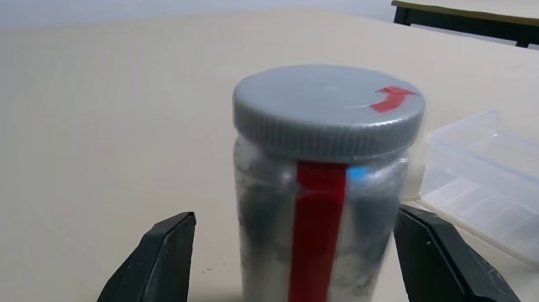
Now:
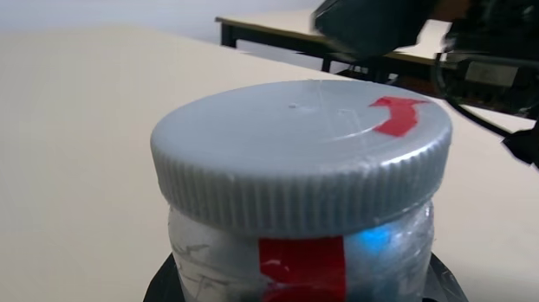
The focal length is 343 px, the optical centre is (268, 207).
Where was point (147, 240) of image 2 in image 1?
hidden
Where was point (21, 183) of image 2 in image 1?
hidden
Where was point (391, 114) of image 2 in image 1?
on the gripper
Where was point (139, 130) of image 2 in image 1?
hidden
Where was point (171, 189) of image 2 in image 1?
on the gripper
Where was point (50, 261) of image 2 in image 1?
hidden
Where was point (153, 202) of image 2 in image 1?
hidden
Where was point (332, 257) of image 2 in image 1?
on the gripper
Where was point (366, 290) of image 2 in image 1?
on the gripper
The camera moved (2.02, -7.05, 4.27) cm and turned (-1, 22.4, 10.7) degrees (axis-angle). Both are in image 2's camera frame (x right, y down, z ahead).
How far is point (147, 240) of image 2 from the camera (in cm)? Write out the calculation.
Match in image 1: hidden, so can't triangulate
Estimated depth: about 24.6 cm
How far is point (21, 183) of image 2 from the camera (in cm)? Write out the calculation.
Match in image 1: hidden, so can't triangulate
Estimated depth: about 28.0 cm
